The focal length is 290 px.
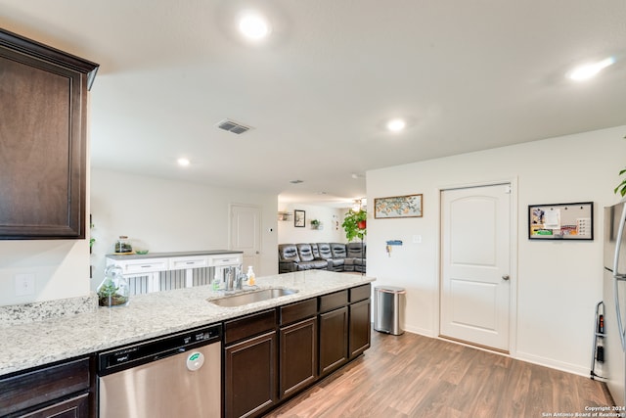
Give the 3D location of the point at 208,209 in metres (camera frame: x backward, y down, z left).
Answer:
(-5.97, 0.02, 2.16)

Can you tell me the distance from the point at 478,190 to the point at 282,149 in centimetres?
239

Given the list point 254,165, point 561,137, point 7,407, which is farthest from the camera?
point 254,165

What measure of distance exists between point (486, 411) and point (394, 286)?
1928mm

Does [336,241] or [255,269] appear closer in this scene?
[255,269]

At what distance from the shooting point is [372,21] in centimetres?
132

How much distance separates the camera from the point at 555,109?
88.0 inches

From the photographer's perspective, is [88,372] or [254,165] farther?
[254,165]

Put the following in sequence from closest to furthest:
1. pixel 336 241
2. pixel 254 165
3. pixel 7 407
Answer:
pixel 7 407 → pixel 254 165 → pixel 336 241

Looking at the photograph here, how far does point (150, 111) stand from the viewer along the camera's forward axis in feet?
7.57

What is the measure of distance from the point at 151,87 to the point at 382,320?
366 cm

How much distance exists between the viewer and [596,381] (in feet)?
8.59

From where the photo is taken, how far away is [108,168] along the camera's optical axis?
14.8ft

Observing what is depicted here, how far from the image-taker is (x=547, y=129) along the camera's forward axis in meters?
2.68

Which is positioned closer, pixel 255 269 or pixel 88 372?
pixel 88 372

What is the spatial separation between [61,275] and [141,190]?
372 cm

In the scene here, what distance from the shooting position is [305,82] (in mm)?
1871

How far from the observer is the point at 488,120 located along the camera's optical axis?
2.49m

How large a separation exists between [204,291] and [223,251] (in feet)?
11.5

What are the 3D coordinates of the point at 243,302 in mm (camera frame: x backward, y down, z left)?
(-2500, 815, 607)

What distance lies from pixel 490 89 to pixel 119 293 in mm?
2839

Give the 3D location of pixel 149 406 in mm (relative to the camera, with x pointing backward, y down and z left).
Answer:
(-1499, 1028, 852)

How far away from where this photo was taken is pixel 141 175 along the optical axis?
196 inches
